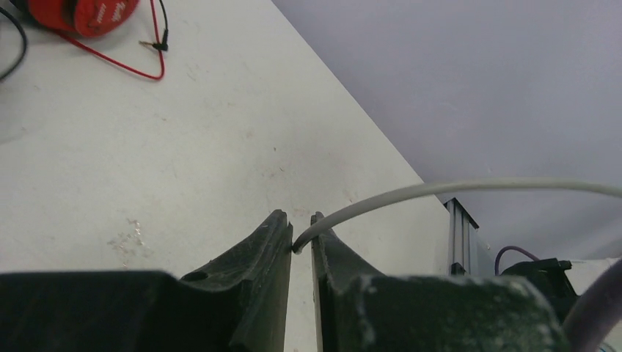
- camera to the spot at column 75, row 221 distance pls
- approximately 20.7 centimetres
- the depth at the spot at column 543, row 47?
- approximately 54.5 centimetres
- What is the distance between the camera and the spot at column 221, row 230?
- approximately 28.0 centimetres
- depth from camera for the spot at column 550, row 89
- approximately 56.8 centimetres
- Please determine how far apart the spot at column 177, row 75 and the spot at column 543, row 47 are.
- approximately 59.9 centimetres
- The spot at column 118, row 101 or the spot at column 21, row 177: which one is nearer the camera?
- the spot at column 21, row 177
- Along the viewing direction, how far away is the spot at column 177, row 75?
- approximately 33.9 centimetres
